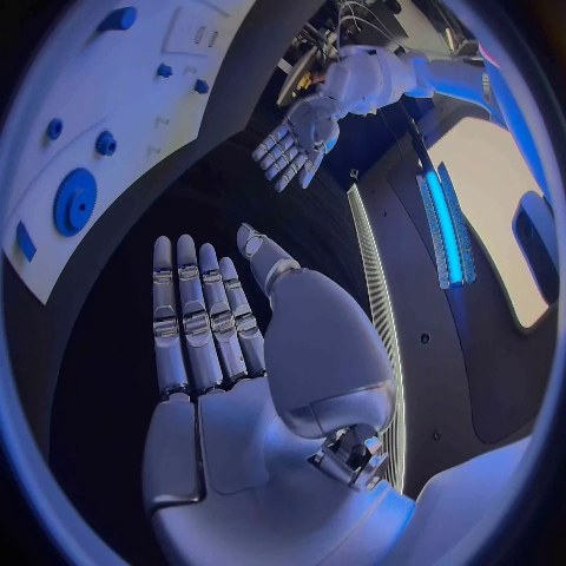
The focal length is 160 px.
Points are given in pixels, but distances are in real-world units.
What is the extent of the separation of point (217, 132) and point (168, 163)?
23.0 cm

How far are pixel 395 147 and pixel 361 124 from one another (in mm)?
632

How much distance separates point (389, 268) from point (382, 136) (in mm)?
1913

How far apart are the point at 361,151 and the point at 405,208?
122.5cm

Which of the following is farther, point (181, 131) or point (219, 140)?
point (219, 140)

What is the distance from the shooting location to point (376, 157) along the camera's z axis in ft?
6.784

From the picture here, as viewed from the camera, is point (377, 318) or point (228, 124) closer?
point (228, 124)

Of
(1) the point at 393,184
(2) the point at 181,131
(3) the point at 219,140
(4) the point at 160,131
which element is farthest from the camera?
(1) the point at 393,184

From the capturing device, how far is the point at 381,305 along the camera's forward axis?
1.245 m

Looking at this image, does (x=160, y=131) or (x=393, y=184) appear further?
(x=393, y=184)

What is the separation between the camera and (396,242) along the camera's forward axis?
1444 mm

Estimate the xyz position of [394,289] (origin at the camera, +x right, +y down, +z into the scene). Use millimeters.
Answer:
(1129, 53, 1315)

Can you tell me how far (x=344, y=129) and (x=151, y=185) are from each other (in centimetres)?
280.2

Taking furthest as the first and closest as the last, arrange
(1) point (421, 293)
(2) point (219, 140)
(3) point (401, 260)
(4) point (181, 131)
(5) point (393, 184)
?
(5) point (393, 184), (3) point (401, 260), (1) point (421, 293), (2) point (219, 140), (4) point (181, 131)

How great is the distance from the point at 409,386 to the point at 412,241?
112.1 cm

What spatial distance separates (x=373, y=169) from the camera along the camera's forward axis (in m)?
2.117

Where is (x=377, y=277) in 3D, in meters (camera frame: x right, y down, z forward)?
(1.011, -0.041, 1.441)

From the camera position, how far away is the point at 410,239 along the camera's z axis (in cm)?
129.6

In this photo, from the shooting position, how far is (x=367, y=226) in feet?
6.192

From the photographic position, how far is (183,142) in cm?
25.4

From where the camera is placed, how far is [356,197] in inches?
89.34

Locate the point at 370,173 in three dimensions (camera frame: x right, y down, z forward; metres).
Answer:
(1.528, -1.448, 2.150)

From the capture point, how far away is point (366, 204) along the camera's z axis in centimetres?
205.2
